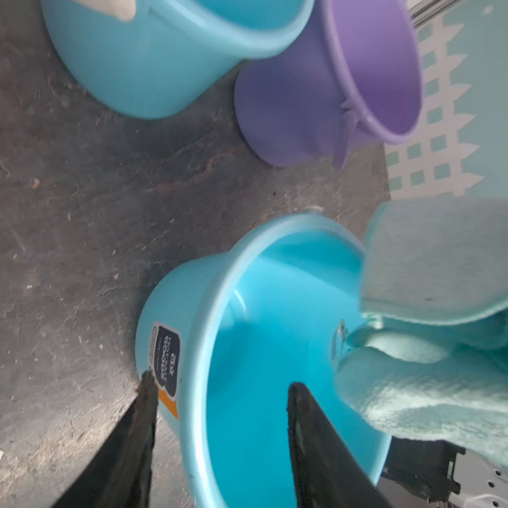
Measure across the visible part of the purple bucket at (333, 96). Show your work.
Physical size ~ 24.7 cm
Edges: (236, 83), (422, 83)
Size in pixels = 422 - 236 = 186 px
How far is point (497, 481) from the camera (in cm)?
36.0
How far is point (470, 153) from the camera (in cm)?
61.1
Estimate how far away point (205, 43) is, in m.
0.188
